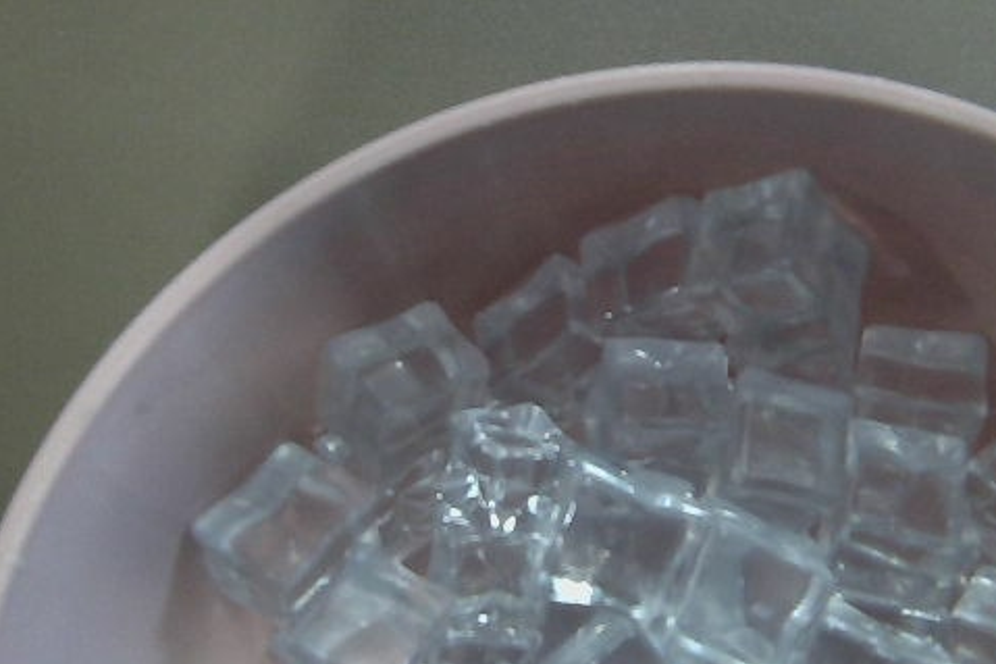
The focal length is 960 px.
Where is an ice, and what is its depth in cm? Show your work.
Location: (273, 538)
Edges: (220, 589), (342, 466)
Apparent size = sqrt((342 - 220)^2 + (589 - 466)^2) = 173 px
Real size ≈ 2.9 cm
Distance from the camera = focal length * real size / apparent size = 960 * 2.9 / 173 = 16.1 cm
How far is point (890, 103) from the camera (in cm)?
12.3
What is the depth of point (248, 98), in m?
0.22
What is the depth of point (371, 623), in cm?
16.7
